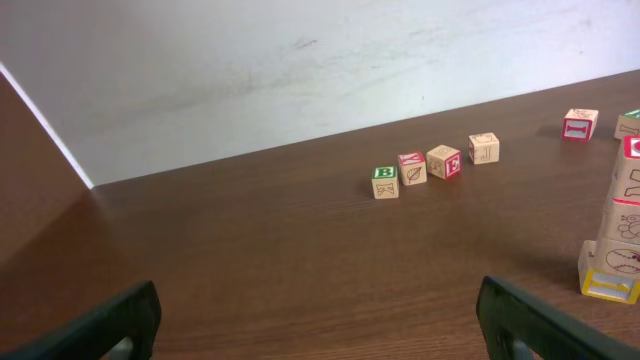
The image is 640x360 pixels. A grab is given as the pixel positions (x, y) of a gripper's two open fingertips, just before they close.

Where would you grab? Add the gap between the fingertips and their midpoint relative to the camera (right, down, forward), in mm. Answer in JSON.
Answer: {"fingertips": [[361, 194], [412, 192]], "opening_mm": 64, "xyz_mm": [82, 16, 408]}

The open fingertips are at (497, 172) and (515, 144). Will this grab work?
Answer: No

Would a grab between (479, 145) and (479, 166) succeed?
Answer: Yes

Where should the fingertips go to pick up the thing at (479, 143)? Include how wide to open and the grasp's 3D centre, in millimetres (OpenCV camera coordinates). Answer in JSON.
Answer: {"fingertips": [[462, 158], [504, 151]], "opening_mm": 53, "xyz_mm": [216, -35, 431]}

